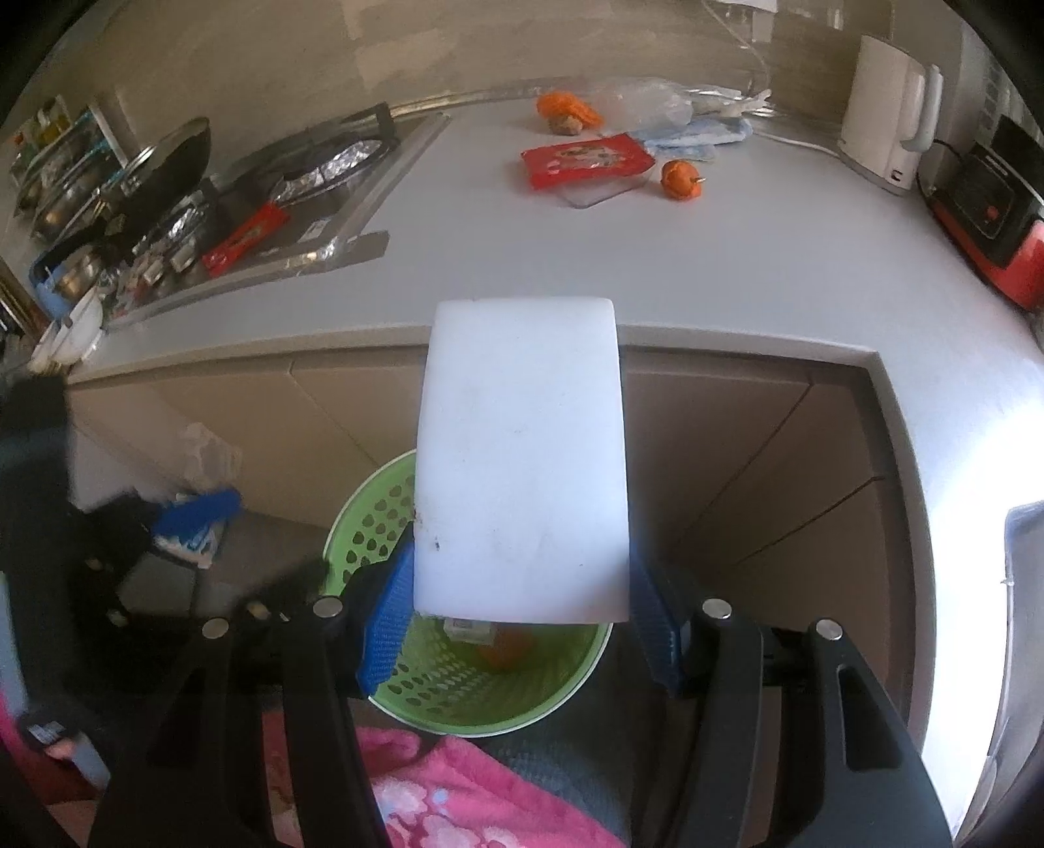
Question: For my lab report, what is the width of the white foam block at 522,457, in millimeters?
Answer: Around 59 millimeters across.

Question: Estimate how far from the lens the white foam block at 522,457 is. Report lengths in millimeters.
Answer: Depth: 109 millimeters.

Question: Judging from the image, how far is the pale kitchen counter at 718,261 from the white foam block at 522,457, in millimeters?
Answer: Approximately 235 millimeters.

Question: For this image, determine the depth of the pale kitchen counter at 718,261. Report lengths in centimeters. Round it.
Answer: 25 centimeters or so.

